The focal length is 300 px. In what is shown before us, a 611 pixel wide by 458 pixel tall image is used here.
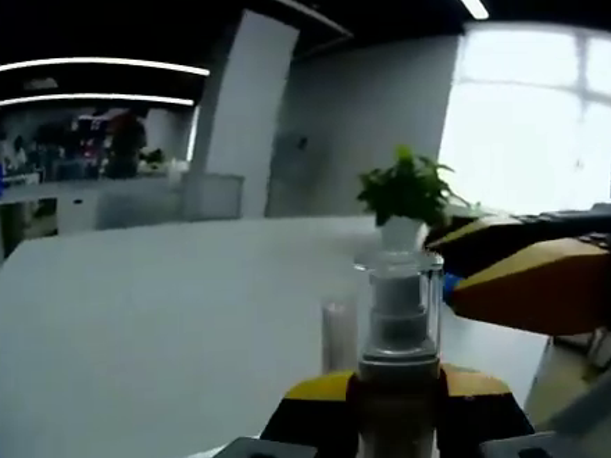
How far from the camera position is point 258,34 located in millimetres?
2384

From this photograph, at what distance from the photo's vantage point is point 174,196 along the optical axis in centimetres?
117.5

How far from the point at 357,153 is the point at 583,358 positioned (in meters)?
2.67

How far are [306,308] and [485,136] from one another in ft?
7.02

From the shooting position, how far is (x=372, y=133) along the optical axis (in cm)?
262.9

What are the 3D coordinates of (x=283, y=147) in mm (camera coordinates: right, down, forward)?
(-292, -972, 3492)

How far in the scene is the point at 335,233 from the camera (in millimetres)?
1187

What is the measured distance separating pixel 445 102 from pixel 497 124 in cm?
49.8

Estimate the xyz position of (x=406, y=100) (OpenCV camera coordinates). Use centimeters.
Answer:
(84.3, -117.7, 237.2)

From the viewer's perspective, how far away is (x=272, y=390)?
1.037ft

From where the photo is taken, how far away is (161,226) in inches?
40.17

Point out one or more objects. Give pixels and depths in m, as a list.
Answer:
- small frosted tube (338, 333): 0.165 m
- potted green plant (406, 197): 0.925 m
- large white table (149, 319): 0.432 m

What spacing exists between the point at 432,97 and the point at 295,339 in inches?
96.19

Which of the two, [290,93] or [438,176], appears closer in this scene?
[438,176]

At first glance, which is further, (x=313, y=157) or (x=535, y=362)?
(x=313, y=157)

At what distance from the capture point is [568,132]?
4.648ft

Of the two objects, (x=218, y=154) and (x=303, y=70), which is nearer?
(x=218, y=154)

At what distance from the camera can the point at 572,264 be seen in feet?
0.17
